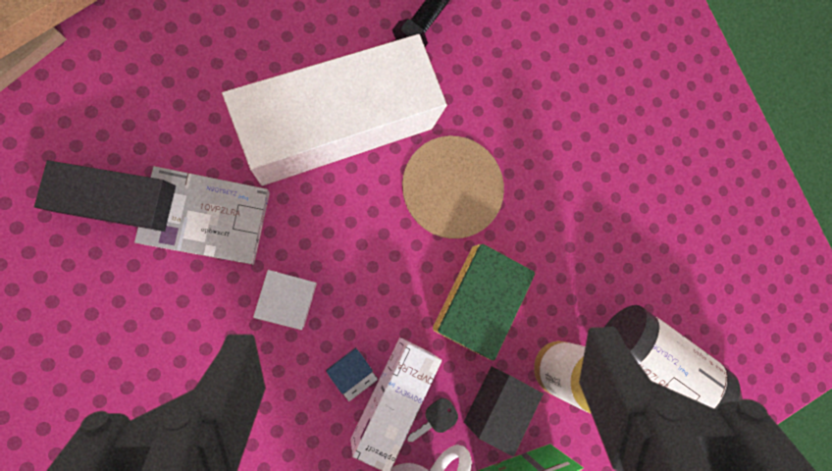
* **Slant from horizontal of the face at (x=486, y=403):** 90 degrees
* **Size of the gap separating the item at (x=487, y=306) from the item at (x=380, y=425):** 2.0 cm
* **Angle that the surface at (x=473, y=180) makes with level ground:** 0 degrees
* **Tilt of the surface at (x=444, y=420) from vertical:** 90 degrees
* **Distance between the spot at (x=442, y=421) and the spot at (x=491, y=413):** 6.2 cm
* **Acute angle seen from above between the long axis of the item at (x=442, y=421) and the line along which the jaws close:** 32 degrees
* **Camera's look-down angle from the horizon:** 79 degrees
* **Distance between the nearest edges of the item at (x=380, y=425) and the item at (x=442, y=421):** 1.5 cm
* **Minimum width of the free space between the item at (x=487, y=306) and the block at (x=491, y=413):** 1.1 cm
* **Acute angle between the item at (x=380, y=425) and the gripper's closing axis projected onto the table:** 62 degrees
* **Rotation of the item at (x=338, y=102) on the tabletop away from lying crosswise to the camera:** 21 degrees
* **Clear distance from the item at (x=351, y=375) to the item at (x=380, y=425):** 0.3 cm
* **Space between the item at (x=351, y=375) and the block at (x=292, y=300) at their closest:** 4.4 cm
